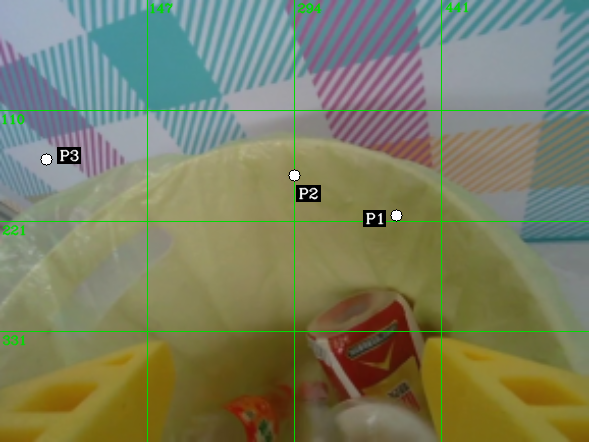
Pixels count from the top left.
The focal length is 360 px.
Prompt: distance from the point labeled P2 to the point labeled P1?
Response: 0.059 meters

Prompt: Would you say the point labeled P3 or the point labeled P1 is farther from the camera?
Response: the point labeled P3

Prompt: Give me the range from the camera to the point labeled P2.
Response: 0.198 meters

